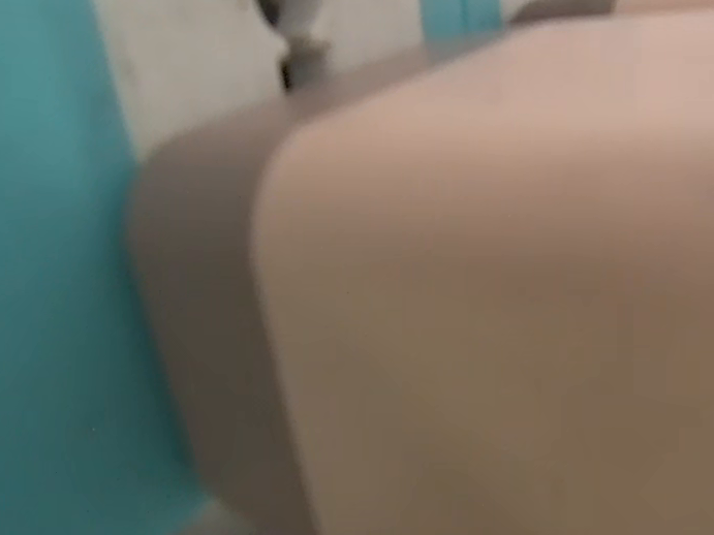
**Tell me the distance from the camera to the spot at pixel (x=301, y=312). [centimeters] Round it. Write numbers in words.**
four centimetres

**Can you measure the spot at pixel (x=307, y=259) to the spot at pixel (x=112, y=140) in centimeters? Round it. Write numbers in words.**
two centimetres

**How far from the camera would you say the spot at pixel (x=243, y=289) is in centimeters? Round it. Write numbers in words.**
four centimetres

